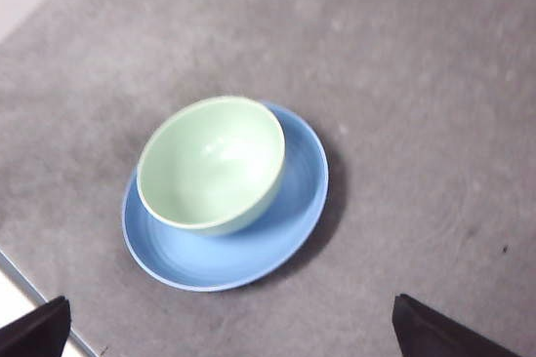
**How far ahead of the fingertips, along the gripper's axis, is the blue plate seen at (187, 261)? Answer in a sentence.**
The blue plate is 24.5 cm ahead.

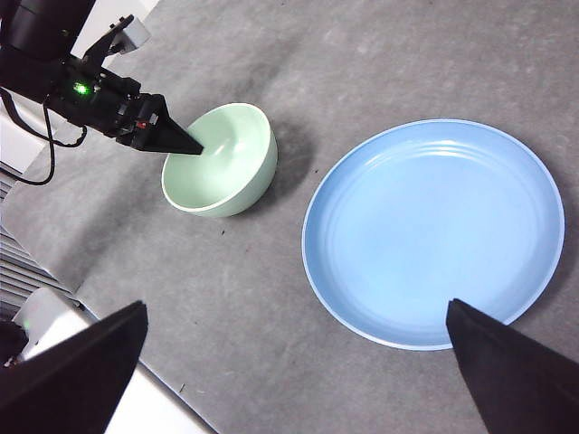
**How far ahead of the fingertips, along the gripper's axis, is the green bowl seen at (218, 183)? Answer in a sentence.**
The green bowl is 34.6 cm ahead.

